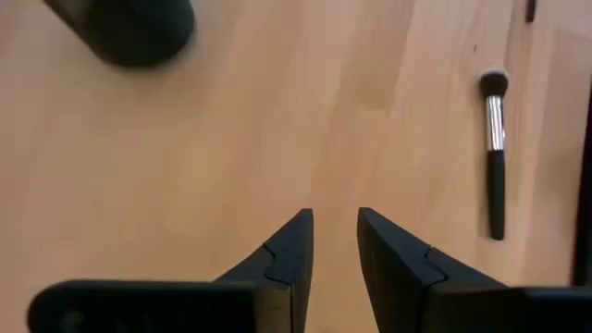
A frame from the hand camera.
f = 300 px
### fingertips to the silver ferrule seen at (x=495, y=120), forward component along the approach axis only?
165 millimeters more.

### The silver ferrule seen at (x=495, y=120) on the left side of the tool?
no

